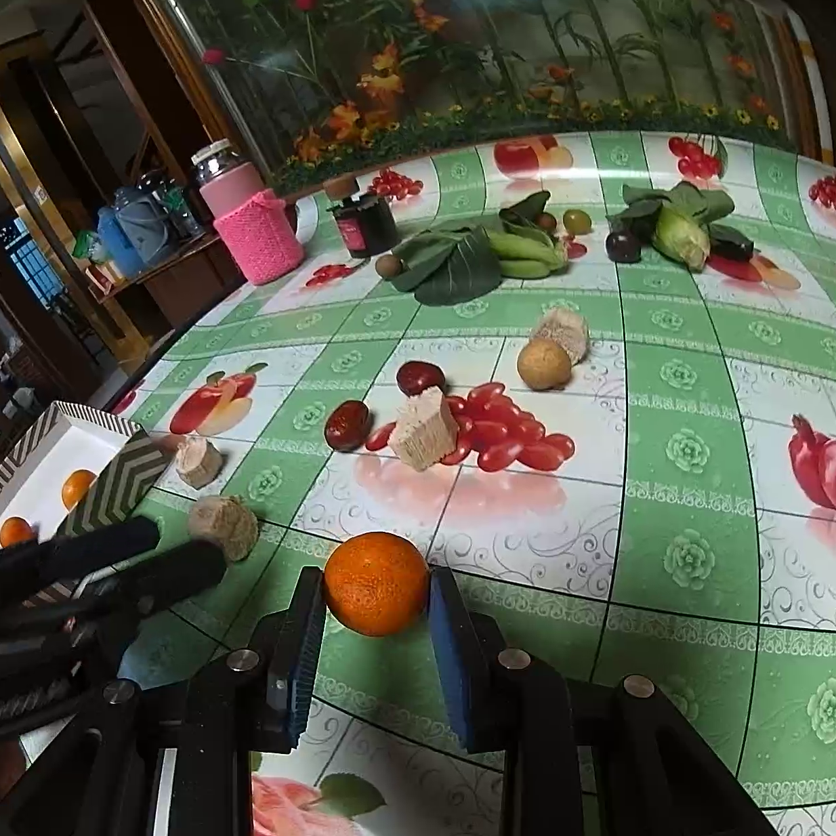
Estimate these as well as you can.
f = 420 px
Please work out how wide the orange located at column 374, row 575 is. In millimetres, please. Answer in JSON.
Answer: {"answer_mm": 29}
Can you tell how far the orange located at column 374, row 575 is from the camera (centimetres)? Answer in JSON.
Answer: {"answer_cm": 10.9}
